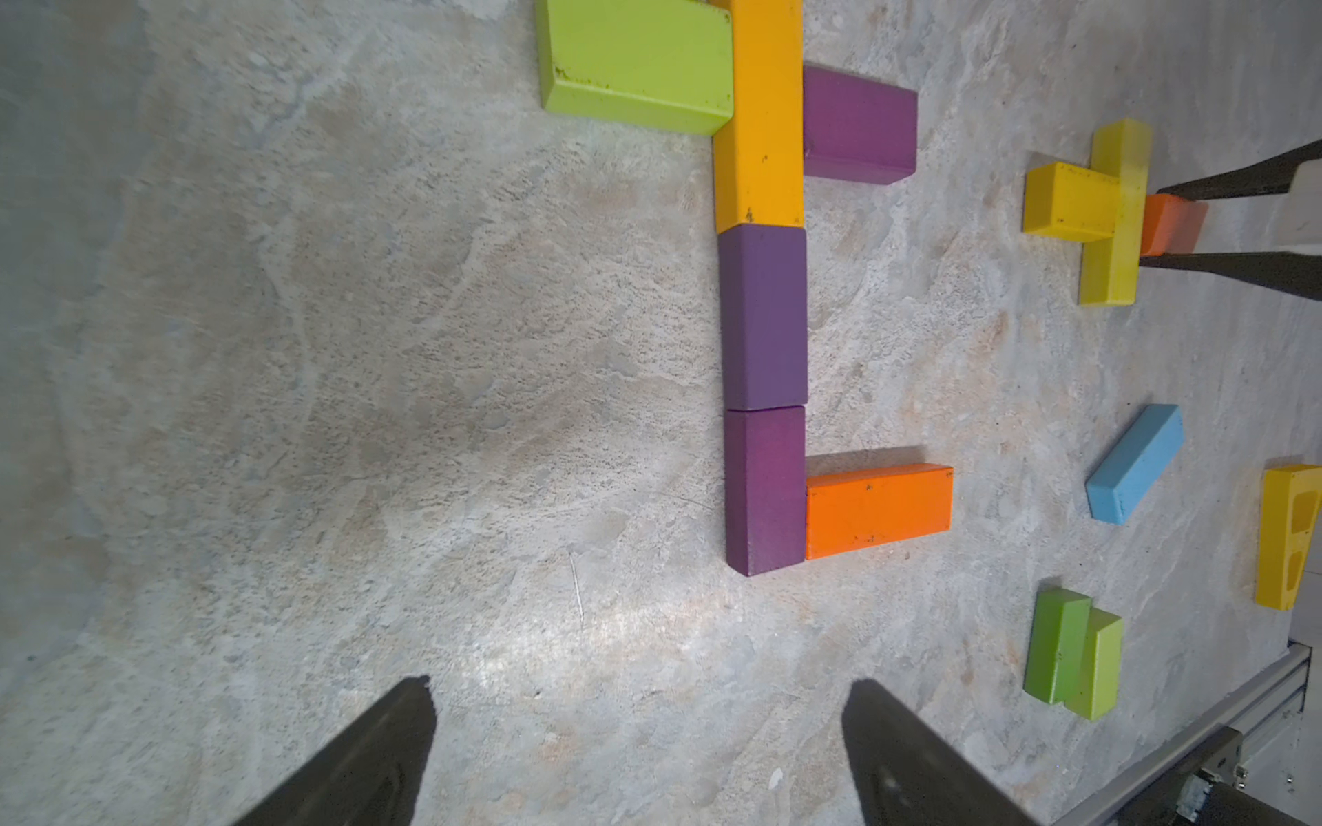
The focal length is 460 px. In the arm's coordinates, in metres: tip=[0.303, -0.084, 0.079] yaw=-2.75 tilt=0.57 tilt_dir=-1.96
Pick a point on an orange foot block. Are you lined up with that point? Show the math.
Orange foot block: pixel (869, 509)
Going straight down, the gripper lands at: (561, 580)
Gap right in the picture: about 0.127 m
Gap up in the picture: about 0.014 m
Picture right, in the arm's axes = (cos(yaw), sin(yaw)) = (cos(-2.75), sin(-2.75)) = (-0.924, -0.382)
Picture up, in the arm's axes = (-sin(yaw), cos(yaw)) = (0.382, -0.924)
Move = gap right * picture right + gap up * picture up = 0.127 * (-0.924, -0.382) + 0.014 * (0.382, -0.924) = (-0.112, -0.061) m
Target = tip + move = (0.303, -0.084) + (-0.112, -0.061) = (0.191, -0.145) m
Distance to move = sqrt((-0.112)^2 + (-0.061)^2) = 0.128 m
Lined up (within 0.02 m)? 0.128 >= 0.02, so no
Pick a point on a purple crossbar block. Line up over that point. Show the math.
Purple crossbar block: pixel (764, 253)
Going straight down, the gripper lands at: (561, 580)
Gap right in the picture: about 0.068 m
Gap up in the picture: about 0.103 m
Picture right, in the arm's axes = (cos(yaw), sin(yaw)) = (cos(-2.75), sin(-2.75)) = (-0.924, -0.382)
Picture up, in the arm's axes = (-sin(yaw), cos(yaw)) = (0.382, -0.924)
Move = gap right * picture right + gap up * picture up = 0.068 * (-0.924, -0.382) + 0.103 * (0.382, -0.924) = (-0.023, -0.121) m
Target = tip + move = (0.303, -0.084) + (-0.023, -0.121) = (0.280, -0.205) m
Distance to move = sqrt((-0.023)^2 + (-0.121)^2) = 0.123 m
Lined up before the move (within 0.02 m)? 0.123 >= 0.02, so no
